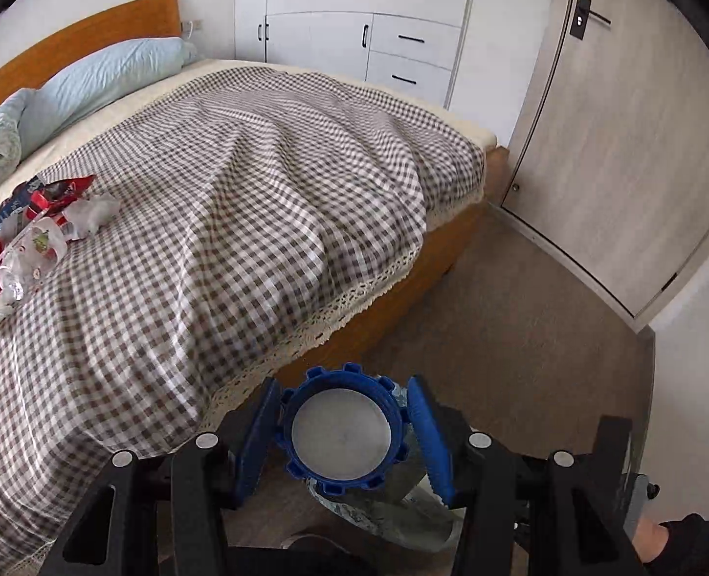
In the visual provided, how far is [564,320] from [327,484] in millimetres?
1063

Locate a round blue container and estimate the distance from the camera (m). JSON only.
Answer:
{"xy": [341, 432], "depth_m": 0.110}

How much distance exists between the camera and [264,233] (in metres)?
0.284

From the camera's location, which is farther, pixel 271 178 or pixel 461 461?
pixel 271 178

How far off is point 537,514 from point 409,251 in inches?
12.25

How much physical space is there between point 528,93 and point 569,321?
2.698ft

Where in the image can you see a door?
(615, 151)

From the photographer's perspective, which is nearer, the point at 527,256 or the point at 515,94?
the point at 515,94

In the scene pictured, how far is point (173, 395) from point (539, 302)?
104.6cm

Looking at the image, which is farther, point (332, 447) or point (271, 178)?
point (271, 178)

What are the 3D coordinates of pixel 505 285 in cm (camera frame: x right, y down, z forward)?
(50.5, -1.5, 91.7)

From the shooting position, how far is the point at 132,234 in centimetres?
26.0

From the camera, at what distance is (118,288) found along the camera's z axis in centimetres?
21.9

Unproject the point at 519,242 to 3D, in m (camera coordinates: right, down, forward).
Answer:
(0.670, -0.192, 1.086)

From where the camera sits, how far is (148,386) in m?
0.185

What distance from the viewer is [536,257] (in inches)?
41.18

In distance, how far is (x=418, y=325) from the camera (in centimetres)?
77.7

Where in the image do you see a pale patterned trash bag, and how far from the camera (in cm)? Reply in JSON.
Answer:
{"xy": [380, 518], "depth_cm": 32.5}

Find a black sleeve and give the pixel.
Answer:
[695, 551]

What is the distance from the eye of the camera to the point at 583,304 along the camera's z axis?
36.27 inches

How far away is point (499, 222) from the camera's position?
115.3cm
